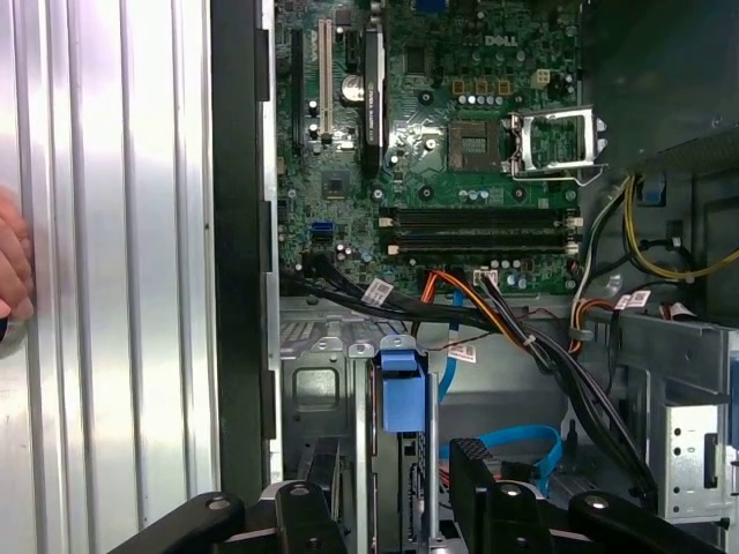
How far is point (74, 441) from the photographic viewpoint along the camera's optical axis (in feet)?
1.21

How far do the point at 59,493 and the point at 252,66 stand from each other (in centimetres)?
37.4

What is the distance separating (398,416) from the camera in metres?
0.22

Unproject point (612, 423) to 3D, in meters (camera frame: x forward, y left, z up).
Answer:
(0.283, -0.153, -0.088)

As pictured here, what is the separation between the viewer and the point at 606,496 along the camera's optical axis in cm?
11.0

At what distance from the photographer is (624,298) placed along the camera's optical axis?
0.31m

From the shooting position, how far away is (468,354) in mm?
326

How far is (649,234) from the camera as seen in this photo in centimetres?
38.7

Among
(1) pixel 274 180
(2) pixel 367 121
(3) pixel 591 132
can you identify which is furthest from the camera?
(3) pixel 591 132

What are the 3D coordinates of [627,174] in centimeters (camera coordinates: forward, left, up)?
(35.8, -20.5, 8.5)

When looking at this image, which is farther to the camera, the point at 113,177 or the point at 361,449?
the point at 113,177

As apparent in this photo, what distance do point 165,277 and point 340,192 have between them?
0.16 metres

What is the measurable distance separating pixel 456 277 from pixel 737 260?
21.7 cm

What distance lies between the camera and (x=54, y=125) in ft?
1.18

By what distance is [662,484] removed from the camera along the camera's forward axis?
23.2 centimetres

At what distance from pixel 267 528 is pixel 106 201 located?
344mm

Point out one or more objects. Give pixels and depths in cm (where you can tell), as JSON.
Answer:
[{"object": "disk", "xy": [402, 397], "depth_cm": 22.4}, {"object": "blue cable", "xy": [532, 432]}]

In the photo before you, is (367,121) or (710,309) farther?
(710,309)
